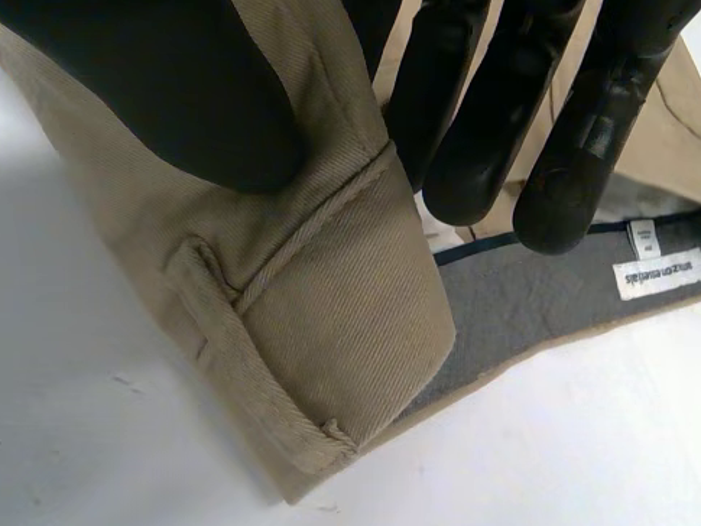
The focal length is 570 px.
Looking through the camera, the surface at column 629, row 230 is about 10.2 in away.
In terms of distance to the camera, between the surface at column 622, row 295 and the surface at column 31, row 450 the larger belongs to the surface at column 622, row 295.
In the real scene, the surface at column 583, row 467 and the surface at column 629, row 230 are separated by 4.4 in, point to point.
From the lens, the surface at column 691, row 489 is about 9.4 in away.
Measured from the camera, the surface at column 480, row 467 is 7.3 in away.
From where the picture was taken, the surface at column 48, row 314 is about 5.3 in away.
